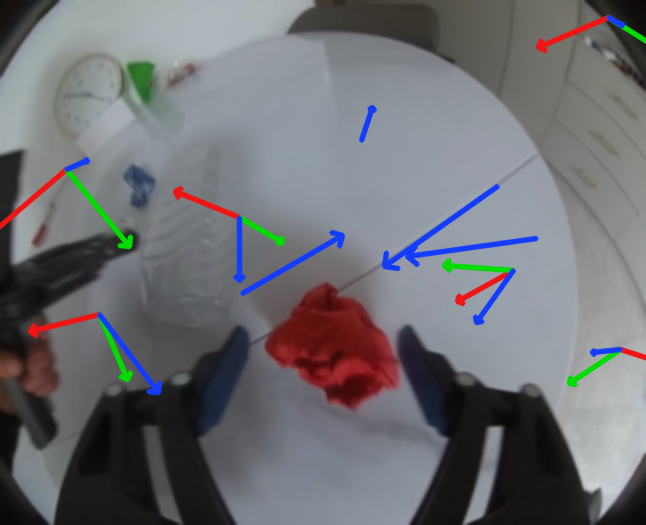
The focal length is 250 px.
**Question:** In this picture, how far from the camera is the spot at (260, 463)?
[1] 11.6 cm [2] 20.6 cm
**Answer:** 1

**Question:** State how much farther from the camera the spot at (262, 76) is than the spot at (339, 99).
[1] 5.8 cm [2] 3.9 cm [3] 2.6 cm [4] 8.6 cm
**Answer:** 4

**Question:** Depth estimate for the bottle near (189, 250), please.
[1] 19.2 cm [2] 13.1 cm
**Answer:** 1

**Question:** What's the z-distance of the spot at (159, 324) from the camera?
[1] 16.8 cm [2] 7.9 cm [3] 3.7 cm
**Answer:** 1

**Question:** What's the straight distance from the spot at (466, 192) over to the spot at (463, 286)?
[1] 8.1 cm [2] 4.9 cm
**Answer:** 1

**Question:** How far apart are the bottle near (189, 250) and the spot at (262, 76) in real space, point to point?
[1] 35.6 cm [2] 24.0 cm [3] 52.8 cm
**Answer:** 1

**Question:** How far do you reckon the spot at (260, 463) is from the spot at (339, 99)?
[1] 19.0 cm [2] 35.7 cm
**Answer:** 2

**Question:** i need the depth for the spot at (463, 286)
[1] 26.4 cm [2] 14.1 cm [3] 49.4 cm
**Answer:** 2

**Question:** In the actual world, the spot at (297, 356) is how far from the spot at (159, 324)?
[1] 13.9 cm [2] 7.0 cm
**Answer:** 1

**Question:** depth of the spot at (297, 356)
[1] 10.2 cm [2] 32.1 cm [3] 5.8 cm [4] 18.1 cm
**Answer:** 1

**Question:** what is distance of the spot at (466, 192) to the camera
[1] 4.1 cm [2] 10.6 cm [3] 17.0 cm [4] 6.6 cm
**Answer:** 3

